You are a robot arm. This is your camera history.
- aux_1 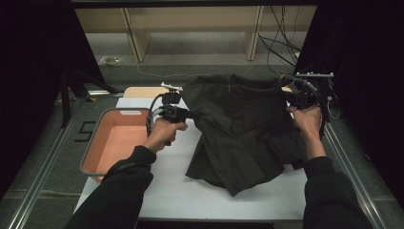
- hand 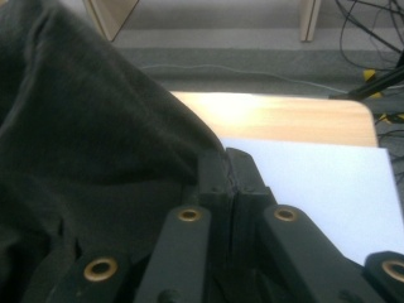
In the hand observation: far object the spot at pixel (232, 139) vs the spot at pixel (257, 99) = spot at pixel (257, 99)
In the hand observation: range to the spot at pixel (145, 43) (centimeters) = 169.8
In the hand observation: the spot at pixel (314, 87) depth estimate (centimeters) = 135.2
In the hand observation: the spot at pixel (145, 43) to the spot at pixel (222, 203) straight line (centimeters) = 179.3
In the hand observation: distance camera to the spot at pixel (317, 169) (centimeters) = 31.2
